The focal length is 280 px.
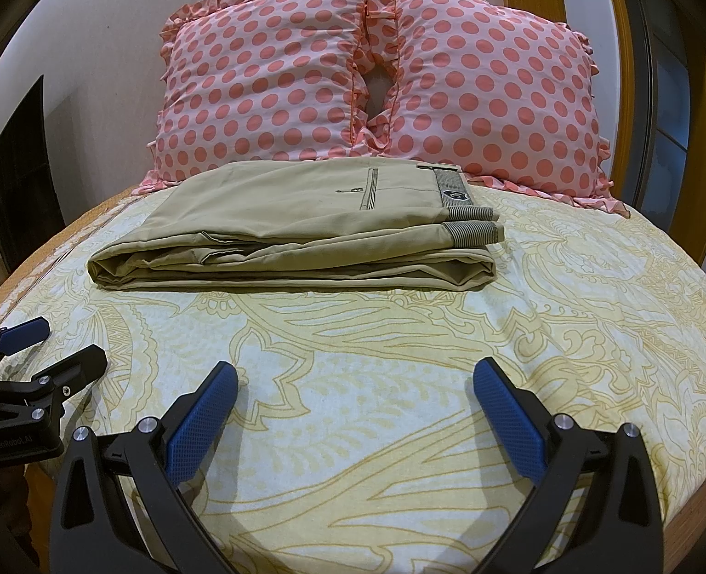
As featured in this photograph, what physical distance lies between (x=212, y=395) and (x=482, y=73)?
464 mm

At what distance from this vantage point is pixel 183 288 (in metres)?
0.167

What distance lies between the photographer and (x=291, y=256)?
6.24 inches

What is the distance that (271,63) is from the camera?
1.133 ft

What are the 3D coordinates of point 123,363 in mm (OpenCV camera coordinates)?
(-126, 42, 113)

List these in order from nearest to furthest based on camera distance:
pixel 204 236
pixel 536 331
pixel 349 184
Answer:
pixel 536 331 → pixel 204 236 → pixel 349 184

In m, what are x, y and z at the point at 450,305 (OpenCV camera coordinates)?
(0.054, 0.010, 0.151)

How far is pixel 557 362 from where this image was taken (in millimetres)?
99

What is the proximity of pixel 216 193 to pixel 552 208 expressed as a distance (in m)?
0.411

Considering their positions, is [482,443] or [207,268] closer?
[482,443]

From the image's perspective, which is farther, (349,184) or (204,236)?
(349,184)

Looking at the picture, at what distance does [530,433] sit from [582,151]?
1.511ft

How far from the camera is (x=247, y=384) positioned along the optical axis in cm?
11.1

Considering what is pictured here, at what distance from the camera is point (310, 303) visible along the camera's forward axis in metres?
0.156

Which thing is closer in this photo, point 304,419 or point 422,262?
point 304,419

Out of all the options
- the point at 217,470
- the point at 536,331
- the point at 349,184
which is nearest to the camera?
the point at 217,470

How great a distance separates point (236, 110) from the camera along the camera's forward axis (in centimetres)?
37.3

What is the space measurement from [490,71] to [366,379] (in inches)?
17.06

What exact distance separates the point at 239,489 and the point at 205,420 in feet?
0.090

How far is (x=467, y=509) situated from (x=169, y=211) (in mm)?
331

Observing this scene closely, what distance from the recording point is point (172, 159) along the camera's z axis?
413 millimetres

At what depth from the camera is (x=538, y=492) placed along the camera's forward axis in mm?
40

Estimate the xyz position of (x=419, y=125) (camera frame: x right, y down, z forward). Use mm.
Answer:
(97, -237, 360)
